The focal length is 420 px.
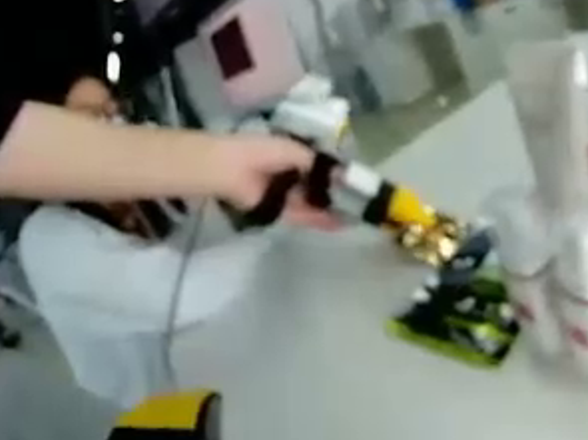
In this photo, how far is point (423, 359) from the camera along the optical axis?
29.0 centimetres

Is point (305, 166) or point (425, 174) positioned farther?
point (425, 174)

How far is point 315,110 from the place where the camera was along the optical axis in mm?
406

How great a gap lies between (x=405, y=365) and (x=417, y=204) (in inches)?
6.38

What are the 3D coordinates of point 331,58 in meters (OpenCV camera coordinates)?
(0.304, -1.585, 3.988)

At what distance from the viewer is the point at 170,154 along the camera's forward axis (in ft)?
1.204

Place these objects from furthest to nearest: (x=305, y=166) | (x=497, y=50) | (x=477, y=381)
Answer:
(x=497, y=50) → (x=305, y=166) → (x=477, y=381)

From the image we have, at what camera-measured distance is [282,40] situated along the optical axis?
0.701 metres

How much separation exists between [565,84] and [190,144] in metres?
0.305

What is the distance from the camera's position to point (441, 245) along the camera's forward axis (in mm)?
382

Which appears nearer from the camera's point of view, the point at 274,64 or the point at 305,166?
the point at 305,166

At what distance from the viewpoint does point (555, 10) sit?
1.925m

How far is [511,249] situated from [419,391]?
0.432ft

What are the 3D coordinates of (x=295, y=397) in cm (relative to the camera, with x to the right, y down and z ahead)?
(-0.6, 14.5, 33.2)

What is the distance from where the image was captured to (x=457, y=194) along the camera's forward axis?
1.542 ft

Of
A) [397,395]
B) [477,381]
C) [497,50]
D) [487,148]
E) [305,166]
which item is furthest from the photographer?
[497,50]

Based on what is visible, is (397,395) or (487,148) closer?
(397,395)

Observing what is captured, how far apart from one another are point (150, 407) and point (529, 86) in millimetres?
219

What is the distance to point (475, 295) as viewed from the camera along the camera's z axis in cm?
30.8

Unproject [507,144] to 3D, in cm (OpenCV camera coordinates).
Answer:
(28.4, -10.5, 51.3)

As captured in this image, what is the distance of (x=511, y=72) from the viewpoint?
0.199m

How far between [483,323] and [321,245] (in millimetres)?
283

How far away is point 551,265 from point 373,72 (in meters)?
3.856
